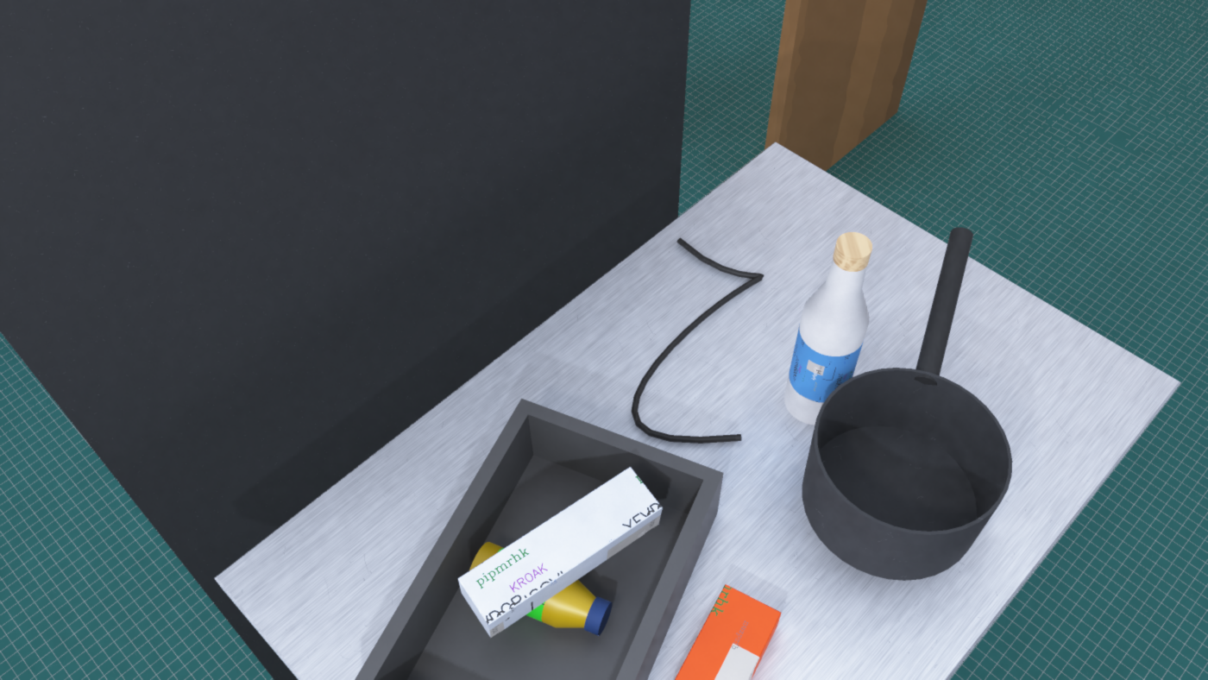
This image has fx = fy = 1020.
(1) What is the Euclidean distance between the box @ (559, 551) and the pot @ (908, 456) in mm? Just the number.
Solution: 370
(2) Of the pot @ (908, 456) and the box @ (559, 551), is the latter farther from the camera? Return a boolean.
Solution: False
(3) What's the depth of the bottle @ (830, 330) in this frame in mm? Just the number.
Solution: 908
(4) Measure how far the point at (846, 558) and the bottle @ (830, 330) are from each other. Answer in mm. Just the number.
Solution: 207
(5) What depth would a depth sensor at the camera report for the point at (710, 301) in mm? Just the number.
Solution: 1120
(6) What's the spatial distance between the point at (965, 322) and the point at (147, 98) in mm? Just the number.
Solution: 818
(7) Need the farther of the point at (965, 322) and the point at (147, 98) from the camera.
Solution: point at (965, 322)
